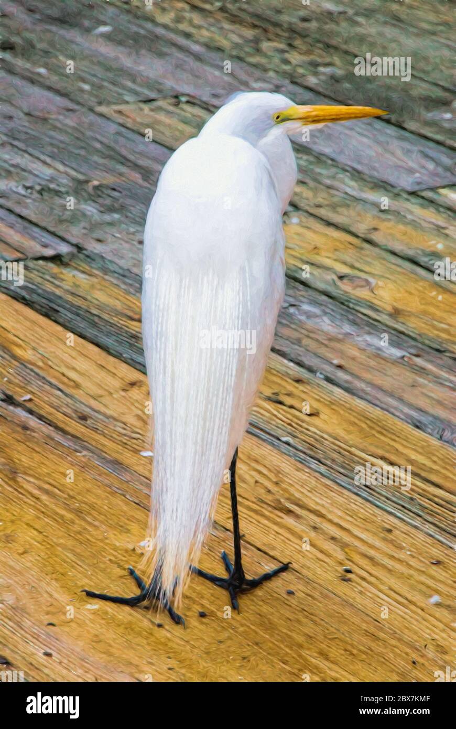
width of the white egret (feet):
0.5
